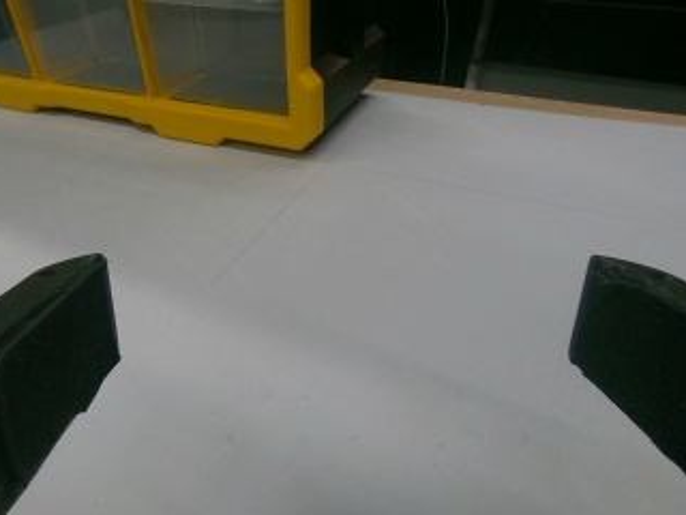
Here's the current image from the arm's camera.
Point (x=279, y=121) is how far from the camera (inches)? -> Around 12.0 inches.
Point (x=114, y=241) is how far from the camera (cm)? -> Around 23.8 centimetres.
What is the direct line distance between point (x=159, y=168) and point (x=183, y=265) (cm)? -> Around 11.1 centimetres.
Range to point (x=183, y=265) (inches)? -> Around 8.8 inches.
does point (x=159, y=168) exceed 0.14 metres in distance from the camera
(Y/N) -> Y.
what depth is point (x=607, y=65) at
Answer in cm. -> Around 140.6 centimetres.
